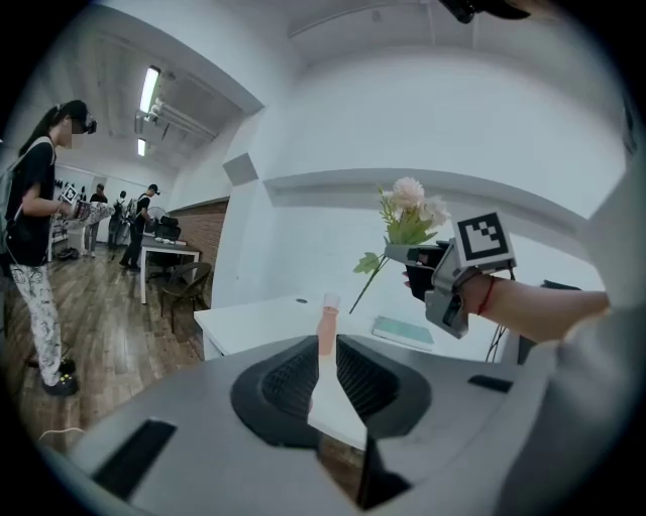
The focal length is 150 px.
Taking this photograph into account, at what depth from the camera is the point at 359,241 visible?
80.5 centimetres

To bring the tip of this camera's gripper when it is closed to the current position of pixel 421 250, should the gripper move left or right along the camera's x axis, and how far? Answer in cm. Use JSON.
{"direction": "right", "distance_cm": 12.9}

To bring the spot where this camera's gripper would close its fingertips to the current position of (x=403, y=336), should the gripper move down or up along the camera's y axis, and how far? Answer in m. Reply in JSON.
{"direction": "down", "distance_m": 0.252}

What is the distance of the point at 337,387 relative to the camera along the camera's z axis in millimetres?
277

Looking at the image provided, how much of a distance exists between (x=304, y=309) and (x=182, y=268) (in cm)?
169.0

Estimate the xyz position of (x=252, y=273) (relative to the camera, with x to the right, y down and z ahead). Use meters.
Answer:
(-0.533, 0.113, 1.076)

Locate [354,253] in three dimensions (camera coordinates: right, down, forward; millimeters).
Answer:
(166, -28, 815)

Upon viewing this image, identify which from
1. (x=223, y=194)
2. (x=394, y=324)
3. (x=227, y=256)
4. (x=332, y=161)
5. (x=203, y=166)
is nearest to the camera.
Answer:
(x=394, y=324)

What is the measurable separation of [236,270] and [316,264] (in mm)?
580

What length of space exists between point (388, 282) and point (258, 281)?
0.919 m

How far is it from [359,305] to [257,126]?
1412mm

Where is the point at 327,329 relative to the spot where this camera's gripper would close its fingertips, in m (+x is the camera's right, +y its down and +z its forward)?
(0.001, 0.138, 0.281)

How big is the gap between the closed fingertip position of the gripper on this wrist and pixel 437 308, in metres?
0.154

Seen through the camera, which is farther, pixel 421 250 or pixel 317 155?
pixel 317 155

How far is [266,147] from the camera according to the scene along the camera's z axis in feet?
3.115

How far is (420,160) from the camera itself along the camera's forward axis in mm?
539

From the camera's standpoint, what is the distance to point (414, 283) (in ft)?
0.792

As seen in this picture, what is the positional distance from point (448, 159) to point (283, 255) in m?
1.083

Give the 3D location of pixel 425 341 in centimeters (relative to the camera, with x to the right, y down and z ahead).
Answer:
(39.6, 32.4, 48.8)

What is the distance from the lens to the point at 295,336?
0.462m

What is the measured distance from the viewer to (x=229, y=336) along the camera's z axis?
1.203ft

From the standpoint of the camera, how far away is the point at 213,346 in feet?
1.414

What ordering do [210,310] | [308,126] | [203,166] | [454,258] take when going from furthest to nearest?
[203,166]
[308,126]
[210,310]
[454,258]

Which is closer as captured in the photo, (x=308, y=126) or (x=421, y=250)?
(x=421, y=250)

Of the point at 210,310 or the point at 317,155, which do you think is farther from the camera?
the point at 317,155

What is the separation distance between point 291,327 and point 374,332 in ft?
1.082

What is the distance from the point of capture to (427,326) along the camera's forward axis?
24.35 inches
